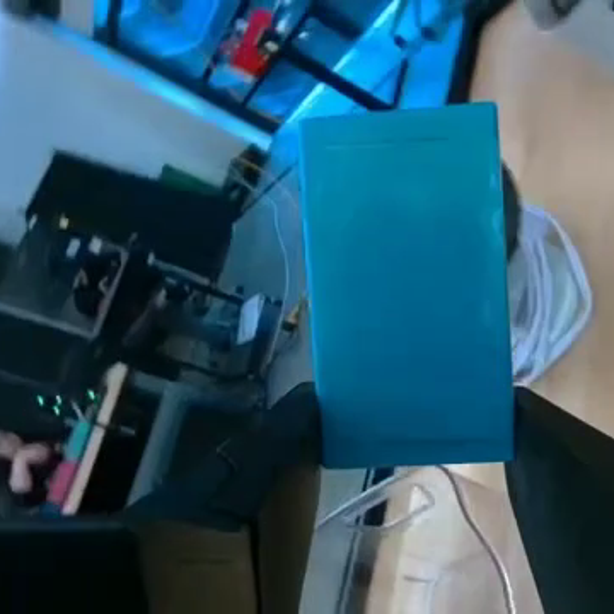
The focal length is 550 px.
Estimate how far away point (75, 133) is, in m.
4.242
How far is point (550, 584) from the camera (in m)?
0.083
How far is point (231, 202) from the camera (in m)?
5.117
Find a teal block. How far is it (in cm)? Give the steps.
Location: (408, 282)
Edges: (395, 112), (420, 464)
Size in pixels = sqrt((420 - 395)^2 + (464 - 112)^2) = 353 px
True size: about 6.0 cm
Distance = focal length * true size / size in pixels = 550 * 6.0 / 353 = 9.3 cm
